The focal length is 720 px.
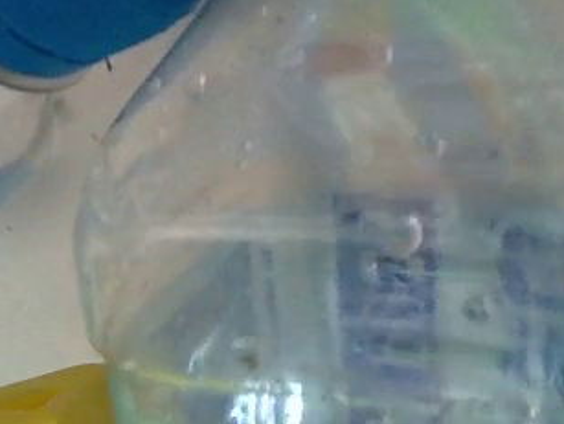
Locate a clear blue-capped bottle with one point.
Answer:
[381, 257]

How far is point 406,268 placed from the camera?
63mm

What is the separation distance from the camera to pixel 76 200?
135 mm

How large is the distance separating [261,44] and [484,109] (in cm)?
2.3

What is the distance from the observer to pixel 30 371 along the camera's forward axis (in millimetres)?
156

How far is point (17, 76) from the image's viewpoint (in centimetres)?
8.8

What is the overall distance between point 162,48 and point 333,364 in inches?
2.79

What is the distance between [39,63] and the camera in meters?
0.09

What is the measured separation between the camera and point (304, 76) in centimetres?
6.9

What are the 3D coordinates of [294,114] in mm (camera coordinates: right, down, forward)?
(1, -9, 68)

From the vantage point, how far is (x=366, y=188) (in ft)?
0.21

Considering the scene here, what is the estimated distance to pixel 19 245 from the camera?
0.473 ft

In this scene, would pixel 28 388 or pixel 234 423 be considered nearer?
pixel 234 423

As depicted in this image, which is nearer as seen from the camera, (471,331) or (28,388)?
(471,331)

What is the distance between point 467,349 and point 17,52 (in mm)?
59

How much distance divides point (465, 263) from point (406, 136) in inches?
0.49

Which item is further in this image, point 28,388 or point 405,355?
point 28,388

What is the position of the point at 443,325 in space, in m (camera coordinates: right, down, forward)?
(0.014, 0.010, 0.062)
